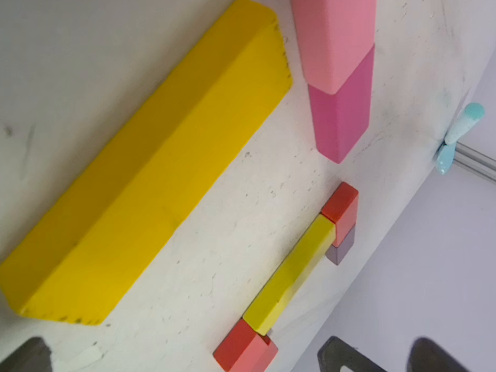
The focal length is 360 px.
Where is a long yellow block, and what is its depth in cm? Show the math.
Location: (150, 167)
Edges: (30, 317), (281, 34)
Size in the image = √((281 − 30)² + (317 − 34)²) = 378 px
Actual size ≈ 8.8 cm
Depth = focal length × actual size ÷ size in the image = 360 × 8.8 ÷ 378 = 8.4 cm
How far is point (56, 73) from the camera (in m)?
0.074
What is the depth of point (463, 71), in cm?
43.1
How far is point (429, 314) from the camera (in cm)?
66.5
